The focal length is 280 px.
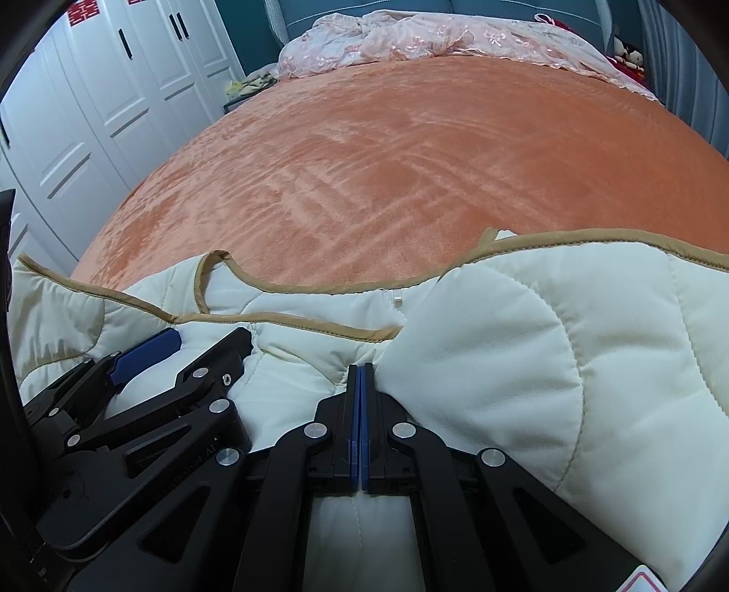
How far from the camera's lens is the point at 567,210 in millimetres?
136

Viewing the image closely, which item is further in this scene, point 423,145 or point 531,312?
point 423,145

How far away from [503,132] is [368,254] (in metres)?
0.205

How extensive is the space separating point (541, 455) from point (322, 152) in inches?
11.42

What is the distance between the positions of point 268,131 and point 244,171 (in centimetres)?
16.1

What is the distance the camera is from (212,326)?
0.477 ft

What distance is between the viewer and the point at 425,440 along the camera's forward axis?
70 millimetres

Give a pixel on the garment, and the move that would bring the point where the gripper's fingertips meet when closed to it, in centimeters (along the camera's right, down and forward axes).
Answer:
(501, 364), offset (4.2, -1.8, -5.0)

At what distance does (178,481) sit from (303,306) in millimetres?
100

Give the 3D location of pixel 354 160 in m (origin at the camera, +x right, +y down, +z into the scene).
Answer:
(-0.009, -0.128, 0.224)

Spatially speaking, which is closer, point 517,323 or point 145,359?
point 517,323

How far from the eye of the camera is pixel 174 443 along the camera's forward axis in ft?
0.208

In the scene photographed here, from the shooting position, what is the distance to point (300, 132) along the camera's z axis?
320 mm

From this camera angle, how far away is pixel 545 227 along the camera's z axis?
13.3 centimetres

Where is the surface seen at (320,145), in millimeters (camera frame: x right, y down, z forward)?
(-48, -172, 266)

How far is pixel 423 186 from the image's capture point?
177 millimetres

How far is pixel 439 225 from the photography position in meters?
0.151
